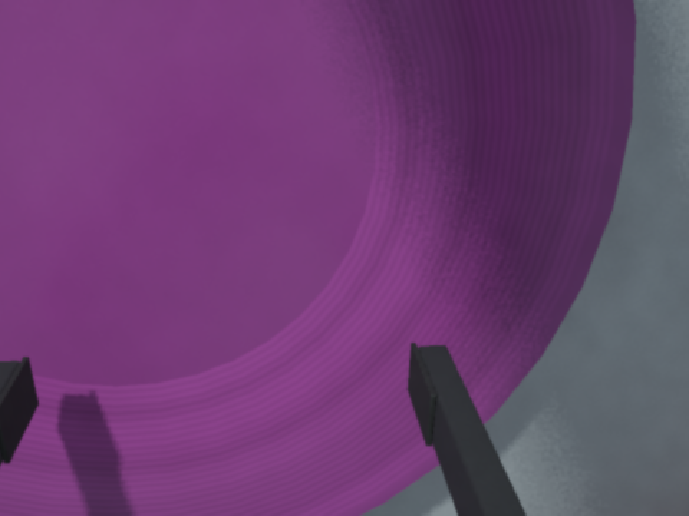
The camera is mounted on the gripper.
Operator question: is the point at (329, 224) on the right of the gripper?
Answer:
Yes.
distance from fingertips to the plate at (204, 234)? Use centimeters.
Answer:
2.8cm, roughly.
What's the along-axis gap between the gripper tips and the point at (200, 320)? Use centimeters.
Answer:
Close to 1.5cm.
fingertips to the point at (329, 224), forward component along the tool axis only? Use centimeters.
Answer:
I'd say 1.7cm.
